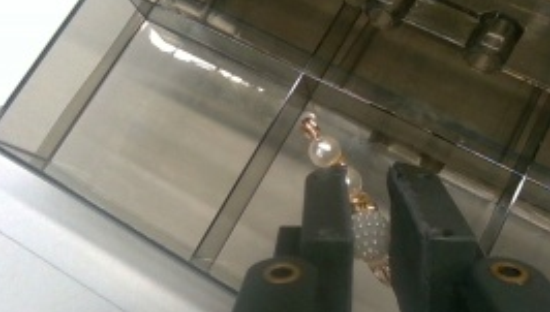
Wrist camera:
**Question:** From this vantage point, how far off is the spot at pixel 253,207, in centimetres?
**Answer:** 18.2 centimetres.

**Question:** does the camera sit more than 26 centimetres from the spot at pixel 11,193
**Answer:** No.

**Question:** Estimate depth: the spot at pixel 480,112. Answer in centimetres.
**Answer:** 18.1 centimetres.

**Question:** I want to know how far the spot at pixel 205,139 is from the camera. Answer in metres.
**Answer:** 0.197 metres.

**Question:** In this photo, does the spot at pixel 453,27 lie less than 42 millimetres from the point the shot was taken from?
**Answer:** No.

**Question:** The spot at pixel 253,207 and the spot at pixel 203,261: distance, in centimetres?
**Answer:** 2.8 centimetres.

